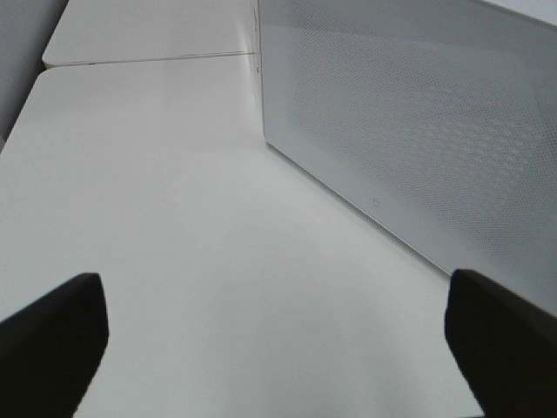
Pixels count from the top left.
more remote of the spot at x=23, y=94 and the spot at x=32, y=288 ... The spot at x=23, y=94.
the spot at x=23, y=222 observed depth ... 47.0 cm.
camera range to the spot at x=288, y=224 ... 45.6 cm.
